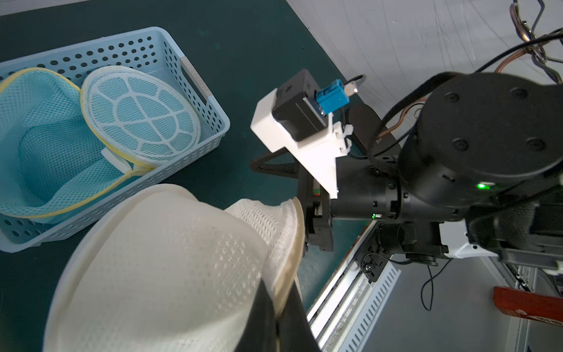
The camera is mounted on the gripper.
- Is the spot at pixel column 332, row 308 or the spot at pixel column 135, row 133 the nearer one?
- the spot at pixel column 135, row 133
- Along the viewing direction, how far away is the spot at pixel column 400, row 30?
- 497 millimeters
- Which one is less deep in the scene, the spot at pixel column 378, row 57 or the spot at pixel column 317, row 197?
- the spot at pixel column 317, row 197
- Please report the distance between the lens and the spot at pixel column 496, row 319.
- 581 millimeters
- If you stretched a string from the spot at pixel column 317, row 197 straight to the spot at pixel column 400, row 30, how long would it be?
- 550 millimeters
